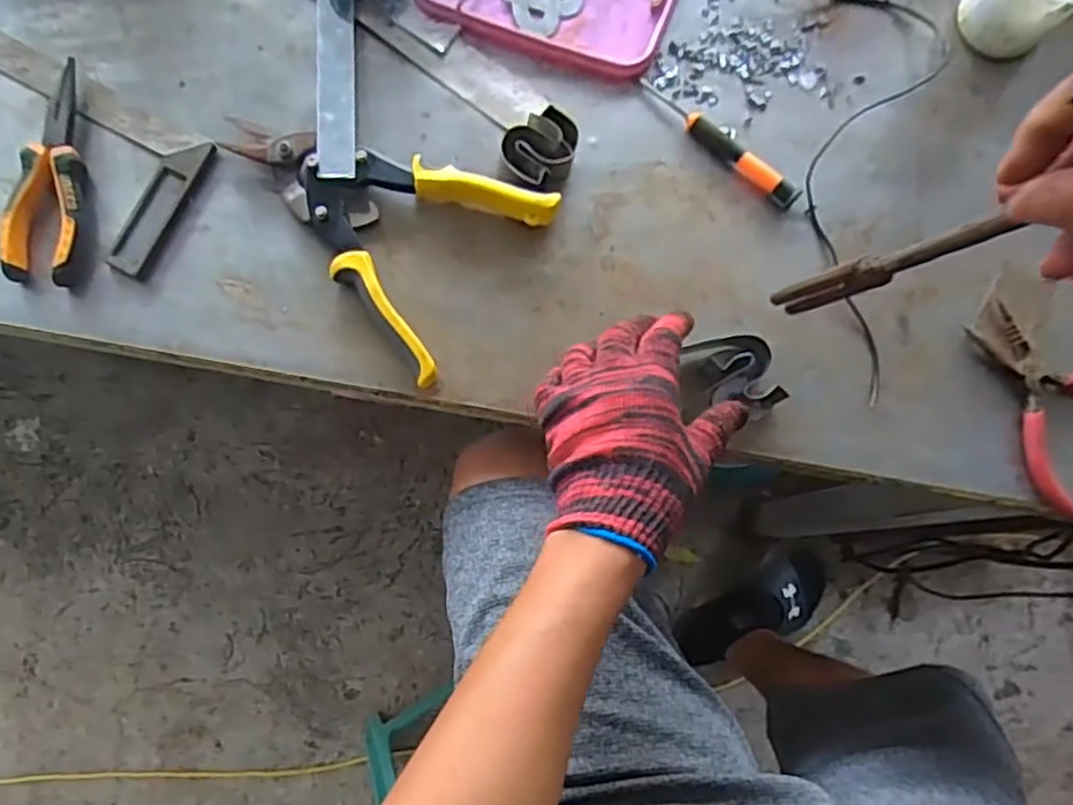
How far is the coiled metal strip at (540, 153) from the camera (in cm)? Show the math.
Edges: (548, 104), (548, 192)
Real size across the line of sight ≈ 6.1 cm
Apparent size = 192 − 104 = 88 px
Focal length ≈ 730 px
Distance from the camera = focal length × real size / apparent size = 730 × 6.1 / 88 = 50.6 cm
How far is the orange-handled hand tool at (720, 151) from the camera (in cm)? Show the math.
Edges: (640, 81), (795, 203)
Real size across the line of sight ≈ 14.0 cm
Apparent size = √((795 − 640)² + (203 − 81)²) = 197 px
Distance from the camera = focal length × real size / apparent size = 730 × 14.0 / 197 = 51.9 cm
